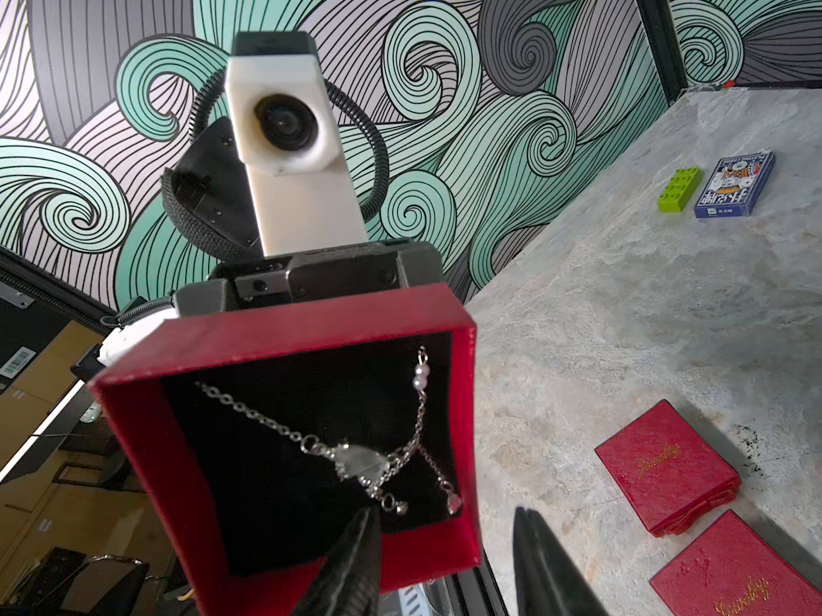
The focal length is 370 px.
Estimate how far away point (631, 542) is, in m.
0.345
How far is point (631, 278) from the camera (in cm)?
52.1
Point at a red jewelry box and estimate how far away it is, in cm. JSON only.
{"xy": [673, 476], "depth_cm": 32.5}
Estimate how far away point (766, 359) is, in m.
0.363
